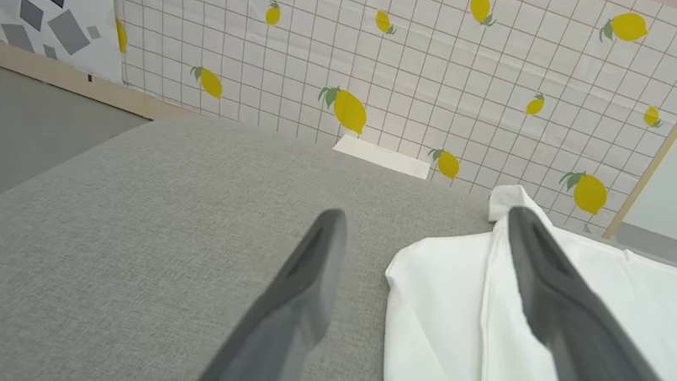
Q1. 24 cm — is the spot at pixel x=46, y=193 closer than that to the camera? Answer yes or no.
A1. No

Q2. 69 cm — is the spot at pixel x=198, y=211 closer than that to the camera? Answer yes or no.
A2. Yes

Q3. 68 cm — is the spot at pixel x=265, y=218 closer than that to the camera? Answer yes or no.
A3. Yes

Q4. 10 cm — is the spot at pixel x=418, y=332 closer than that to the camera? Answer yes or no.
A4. No

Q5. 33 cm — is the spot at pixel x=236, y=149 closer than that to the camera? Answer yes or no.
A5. No

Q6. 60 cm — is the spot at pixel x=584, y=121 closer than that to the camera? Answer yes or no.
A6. No

